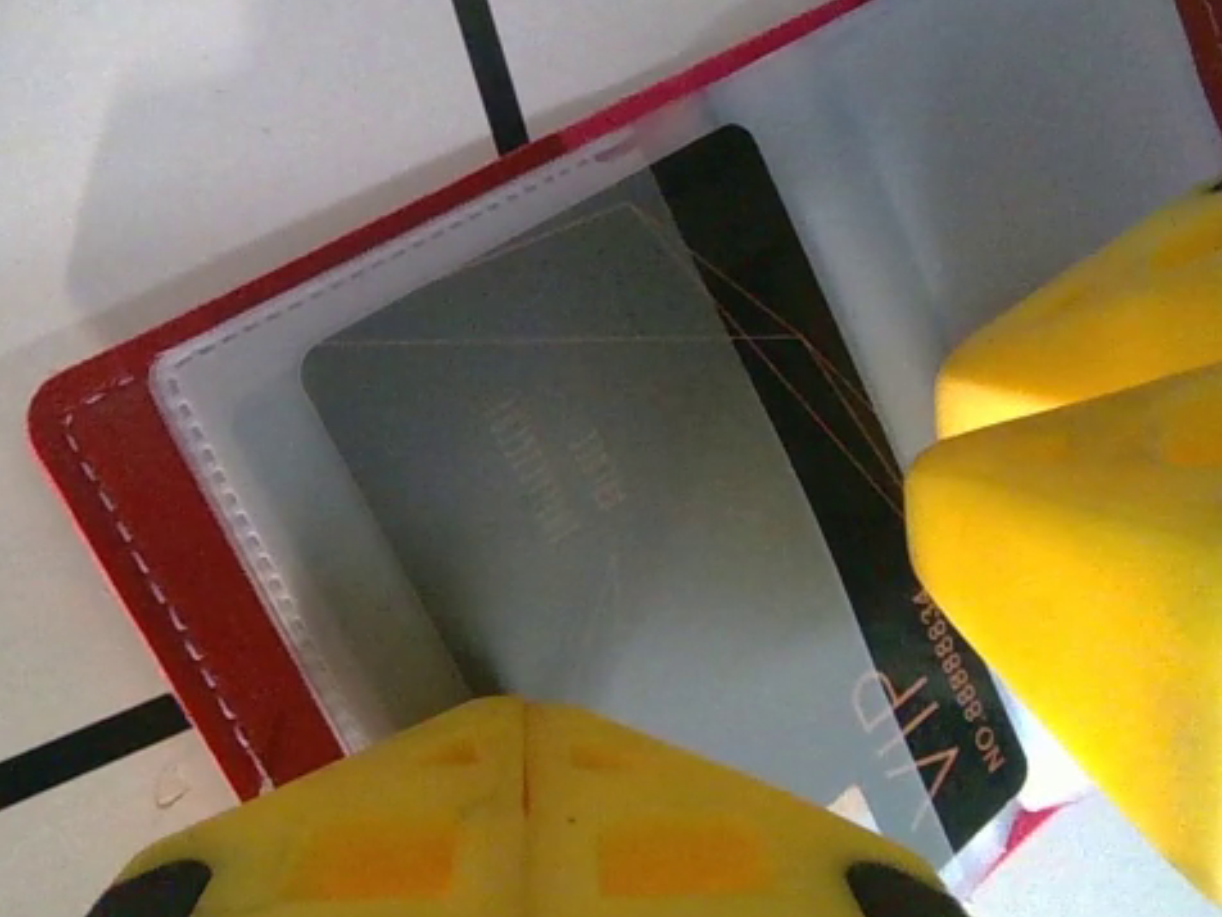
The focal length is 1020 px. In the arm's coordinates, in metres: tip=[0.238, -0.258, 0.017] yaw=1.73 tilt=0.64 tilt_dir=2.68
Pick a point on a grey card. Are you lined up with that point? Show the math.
Grey card: at (530, 458)
Going straight down, the gripper lands at: (475, 728)
Offset right in the image ≈ 0.001 m
Offset up in the image ≈ 0.027 m
Image right, in the arm's axes = (cos(yaw), sin(yaw)) = (cos(1.73), sin(1.73)) = (-0.159, 0.987)
Image up, in the arm's axes = (-sin(yaw), cos(yaw)) = (-0.987, -0.159)
Move = offset right × image right + offset up × image up = 0.001 × (-0.159, 0.987) + 0.027 × (-0.987, -0.159) = (-0.027, -0.003) m
New position = tip + move = (0.238, -0.258) + (-0.027, -0.003) = (0.211, -0.261) m
Length of the move = √((-0.027)² + (-0.003)²) = 0.027 m
Lined up (within 0.02 m)? 0.027 ≥ 0.02, so no
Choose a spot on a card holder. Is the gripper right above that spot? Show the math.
Card holder: at (119, 509)
Going straight down, the gripper lands at: (475, 728)
Offset right in the image ≈ -0.035 m
Offset up in the image ≈ 0.023 m
Image right, in the arm's axes = (cos(yaw), sin(yaw)) = (cos(1.73), sin(1.73)) = (-0.159, 0.987)
Image up, in the arm's axes = (-sin(yaw), cos(yaw)) = (-0.987, -0.159)
Move = offset right × image right + offset up × image up = -0.035 × (-0.159, 0.987) + 0.023 × (-0.987, -0.159) = (-0.017, -0.038) m
New position = tip + move = (0.238, -0.258) + (-0.017, -0.038) = (0.221, -0.296) m
Length of the move = √((-0.017)² + (-0.038)²) = 0.042 m
Lined up (within 0.02 m)? 0.042 ≥ 0.02, so no
